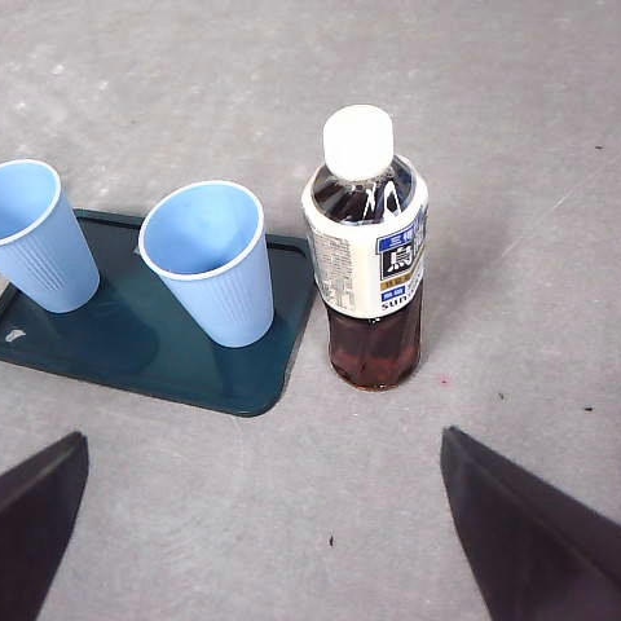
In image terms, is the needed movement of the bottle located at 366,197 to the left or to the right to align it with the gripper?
Left.
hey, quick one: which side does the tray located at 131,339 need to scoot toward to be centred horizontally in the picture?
Right.
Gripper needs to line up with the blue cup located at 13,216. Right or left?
Left.
